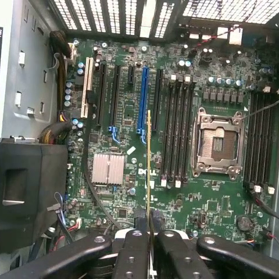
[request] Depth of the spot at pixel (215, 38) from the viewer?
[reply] approx. 32.0 centimeters
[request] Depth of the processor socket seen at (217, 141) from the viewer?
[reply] approx. 34.1 centimeters
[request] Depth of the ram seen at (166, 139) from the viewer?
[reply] approx. 33.7 centimeters
